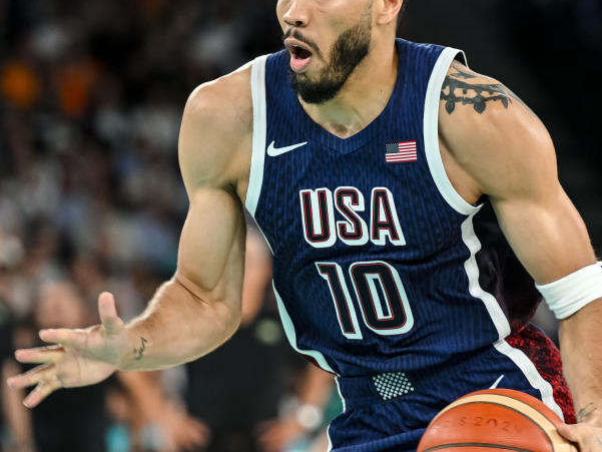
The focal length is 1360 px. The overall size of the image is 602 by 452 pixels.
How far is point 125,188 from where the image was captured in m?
14.3

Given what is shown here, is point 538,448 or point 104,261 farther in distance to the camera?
point 104,261

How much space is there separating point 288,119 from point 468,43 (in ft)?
46.9

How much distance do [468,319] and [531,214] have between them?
1.31ft

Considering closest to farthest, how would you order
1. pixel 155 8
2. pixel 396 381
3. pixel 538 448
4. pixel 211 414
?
pixel 538 448 → pixel 396 381 → pixel 211 414 → pixel 155 8

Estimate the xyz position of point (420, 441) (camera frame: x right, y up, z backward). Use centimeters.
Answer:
(34, -62, -392)

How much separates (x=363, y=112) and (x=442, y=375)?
33.4 inches

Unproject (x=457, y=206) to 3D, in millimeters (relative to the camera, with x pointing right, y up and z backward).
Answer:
(470, 57, -4090)

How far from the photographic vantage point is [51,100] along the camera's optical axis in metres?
14.7

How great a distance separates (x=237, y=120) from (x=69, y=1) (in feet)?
38.7

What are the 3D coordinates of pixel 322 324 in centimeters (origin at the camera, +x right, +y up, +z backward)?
(7, -31, -426)

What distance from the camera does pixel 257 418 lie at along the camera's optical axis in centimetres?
870

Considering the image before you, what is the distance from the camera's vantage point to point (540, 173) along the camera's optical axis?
13.0ft

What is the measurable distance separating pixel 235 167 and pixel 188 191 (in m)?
0.23

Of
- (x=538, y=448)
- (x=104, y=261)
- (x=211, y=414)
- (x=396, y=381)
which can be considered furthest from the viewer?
(x=104, y=261)

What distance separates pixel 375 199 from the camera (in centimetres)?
412

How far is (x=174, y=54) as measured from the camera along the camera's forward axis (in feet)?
51.3

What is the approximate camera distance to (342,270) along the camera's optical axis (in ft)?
13.6

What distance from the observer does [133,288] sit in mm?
13164

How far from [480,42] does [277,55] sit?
1432cm

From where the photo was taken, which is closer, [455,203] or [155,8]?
[455,203]

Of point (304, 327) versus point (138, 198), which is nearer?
point (304, 327)

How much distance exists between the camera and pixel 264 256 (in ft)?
29.8
